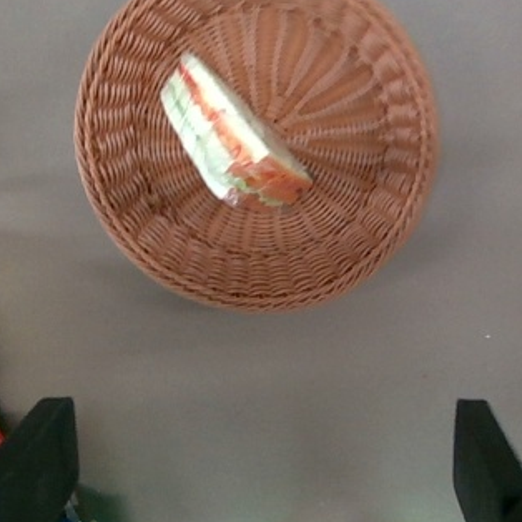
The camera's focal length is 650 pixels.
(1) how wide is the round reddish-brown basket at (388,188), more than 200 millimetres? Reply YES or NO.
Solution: YES
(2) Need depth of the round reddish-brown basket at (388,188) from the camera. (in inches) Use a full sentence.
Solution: In this image, the depth of the round reddish-brown basket at (388,188) is roughly 21.9 inches.
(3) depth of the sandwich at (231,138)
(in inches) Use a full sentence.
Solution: The distance from the camera to the sandwich at (231,138) is 18.4 inches.
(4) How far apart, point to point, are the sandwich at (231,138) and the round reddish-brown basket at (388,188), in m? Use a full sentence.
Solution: Taking depth into account, the sandwich at (231,138) and the round reddish-brown basket at (388,188) are 0.156 metres apart.
